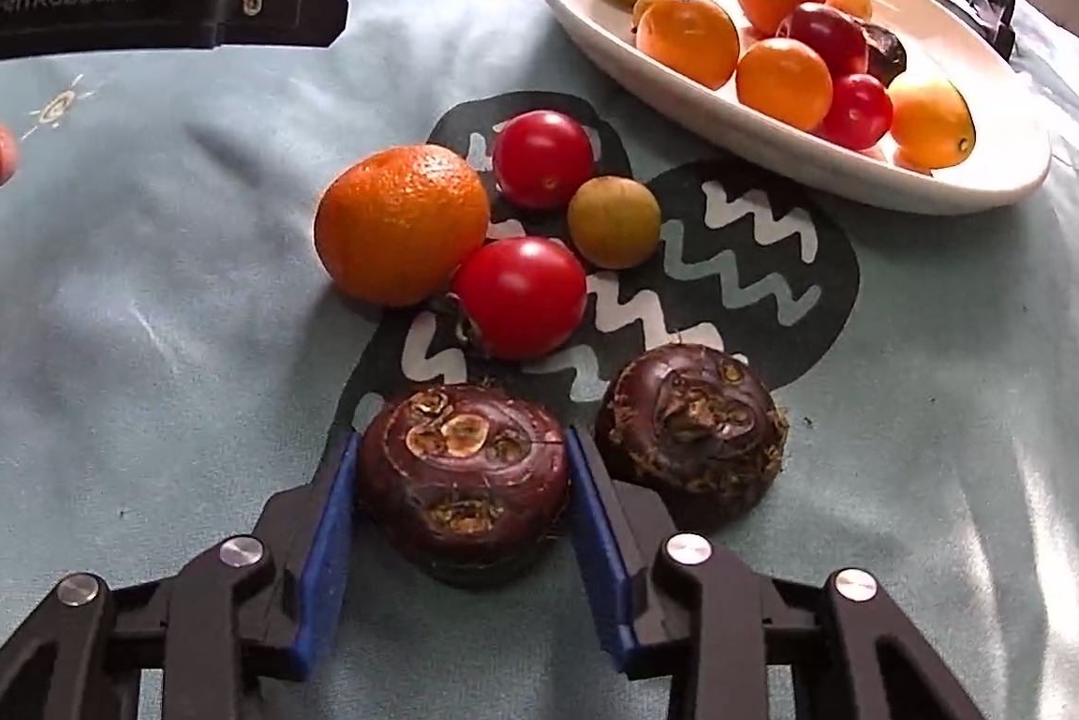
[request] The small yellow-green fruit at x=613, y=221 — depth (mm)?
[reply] 146 millimetres.
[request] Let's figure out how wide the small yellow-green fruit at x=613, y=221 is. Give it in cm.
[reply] 2.6 centimetres.
